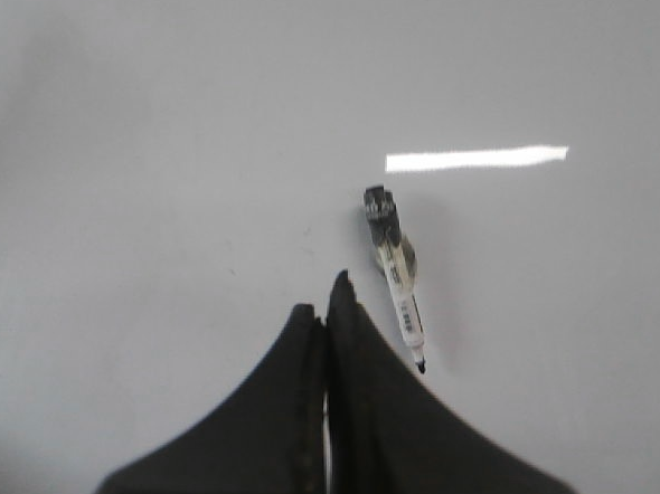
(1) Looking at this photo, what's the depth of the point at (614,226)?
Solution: 38.9 centimeters
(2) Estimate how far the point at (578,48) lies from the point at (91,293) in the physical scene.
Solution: 38.8 centimeters
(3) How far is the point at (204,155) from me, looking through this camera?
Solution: 39.0 centimeters
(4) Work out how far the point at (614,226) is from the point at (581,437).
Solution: 15.4 centimeters
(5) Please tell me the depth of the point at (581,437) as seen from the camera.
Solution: 40.5 centimeters
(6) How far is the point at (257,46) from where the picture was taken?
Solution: 38.0 centimeters
